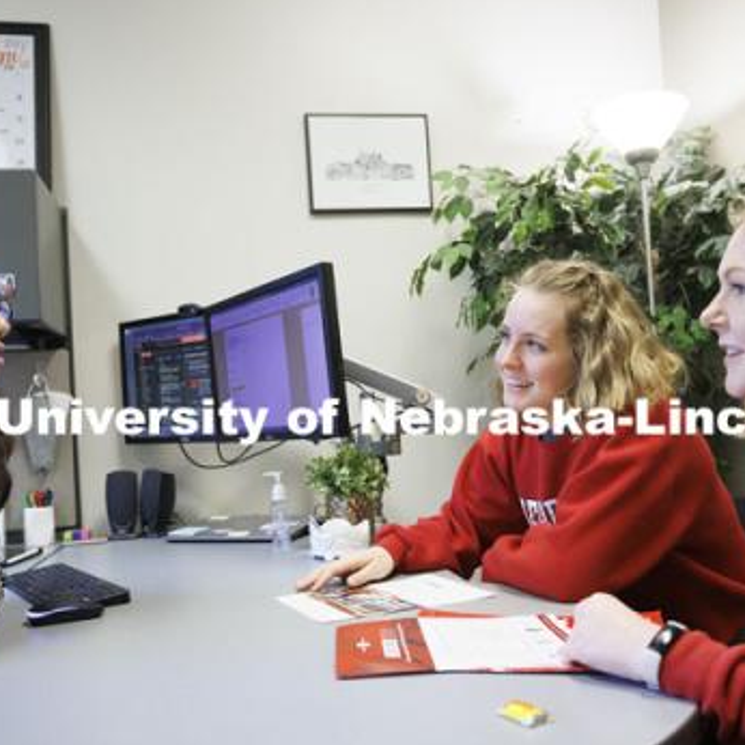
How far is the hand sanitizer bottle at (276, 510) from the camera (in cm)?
175.5
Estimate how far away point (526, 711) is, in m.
0.657
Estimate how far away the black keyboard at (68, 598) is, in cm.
117.4
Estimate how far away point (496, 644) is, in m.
0.863
